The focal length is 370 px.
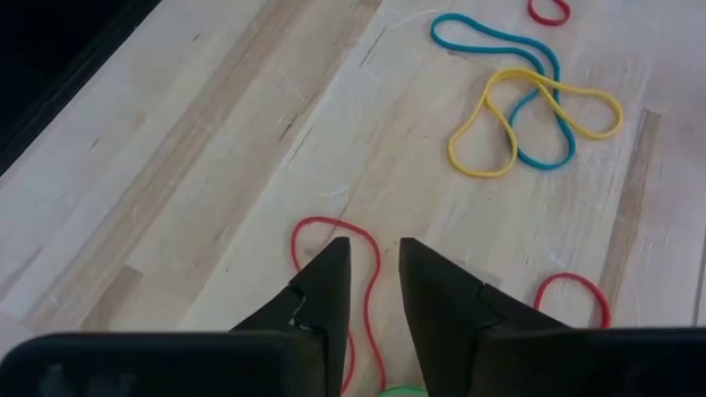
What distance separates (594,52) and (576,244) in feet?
0.436

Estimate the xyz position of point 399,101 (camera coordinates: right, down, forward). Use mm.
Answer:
(28, -59, 224)

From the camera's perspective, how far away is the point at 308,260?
7.44 inches

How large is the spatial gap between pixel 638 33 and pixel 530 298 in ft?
0.645

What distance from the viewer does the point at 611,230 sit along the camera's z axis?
0.638 ft

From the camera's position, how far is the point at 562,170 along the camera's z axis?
20.7 cm

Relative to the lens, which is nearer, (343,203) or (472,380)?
(472,380)

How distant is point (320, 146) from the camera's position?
0.698ft

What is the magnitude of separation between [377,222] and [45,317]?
17.3cm

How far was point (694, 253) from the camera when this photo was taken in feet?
0.624

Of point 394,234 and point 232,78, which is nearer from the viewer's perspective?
point 394,234

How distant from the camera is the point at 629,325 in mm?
178

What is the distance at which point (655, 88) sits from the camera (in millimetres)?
227

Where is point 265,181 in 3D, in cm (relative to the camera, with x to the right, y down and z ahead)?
(-4.9, -0.9, 20.5)

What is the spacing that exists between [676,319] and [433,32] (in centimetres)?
20.6

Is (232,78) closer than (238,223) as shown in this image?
No

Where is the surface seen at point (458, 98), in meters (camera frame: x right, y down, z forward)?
(0.064, -0.061, 0.224)

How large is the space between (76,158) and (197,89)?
0.080 meters

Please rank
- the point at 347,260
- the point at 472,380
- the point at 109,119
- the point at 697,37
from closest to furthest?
the point at 472,380 → the point at 347,260 → the point at 109,119 → the point at 697,37

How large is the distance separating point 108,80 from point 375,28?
0.176 m

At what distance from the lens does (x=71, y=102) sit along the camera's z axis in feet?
0.734

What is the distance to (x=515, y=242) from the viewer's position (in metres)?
0.192

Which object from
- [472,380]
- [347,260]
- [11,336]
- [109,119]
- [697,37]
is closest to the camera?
[472,380]
